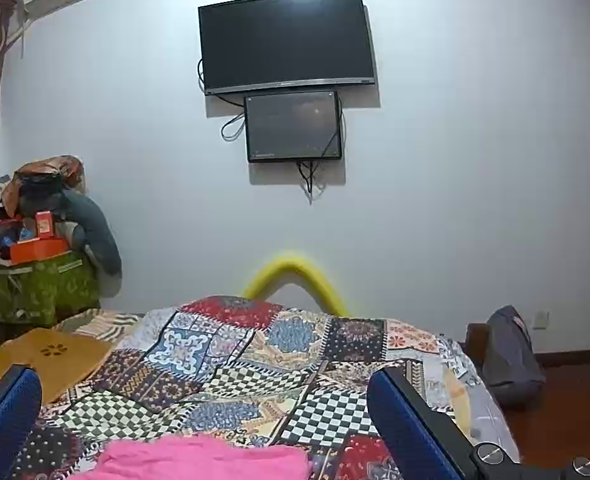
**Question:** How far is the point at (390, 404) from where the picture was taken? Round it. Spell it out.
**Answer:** nine centimetres

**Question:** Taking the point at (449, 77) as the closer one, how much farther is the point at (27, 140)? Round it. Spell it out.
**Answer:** twenty-eight centimetres

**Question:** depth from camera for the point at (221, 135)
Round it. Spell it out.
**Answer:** one hundred sixty-eight centimetres

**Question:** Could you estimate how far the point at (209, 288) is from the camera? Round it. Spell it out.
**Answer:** one hundred eighty centimetres

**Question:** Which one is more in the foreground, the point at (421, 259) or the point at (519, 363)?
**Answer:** the point at (519, 363)

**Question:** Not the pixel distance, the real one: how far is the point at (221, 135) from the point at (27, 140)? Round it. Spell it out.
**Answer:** one hundred twenty centimetres

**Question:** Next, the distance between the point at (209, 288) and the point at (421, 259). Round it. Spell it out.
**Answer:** ninety-nine centimetres

